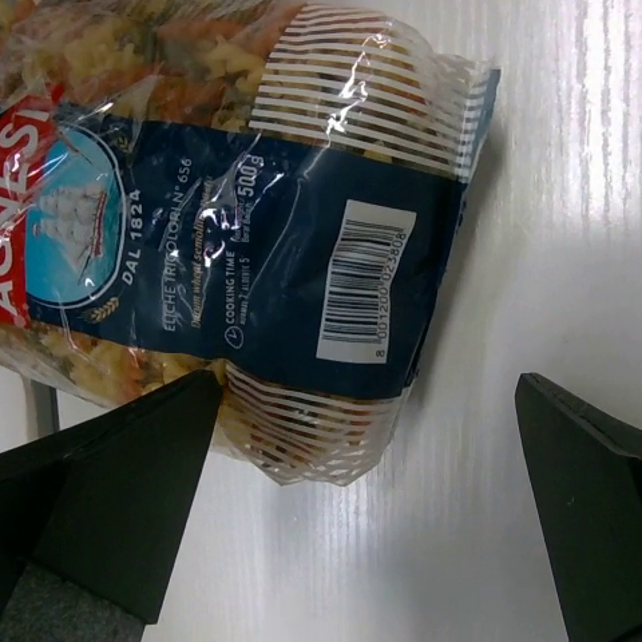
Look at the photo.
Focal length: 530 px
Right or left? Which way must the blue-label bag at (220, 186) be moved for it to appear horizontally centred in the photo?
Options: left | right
right
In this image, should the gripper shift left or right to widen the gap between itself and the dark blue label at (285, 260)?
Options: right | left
right
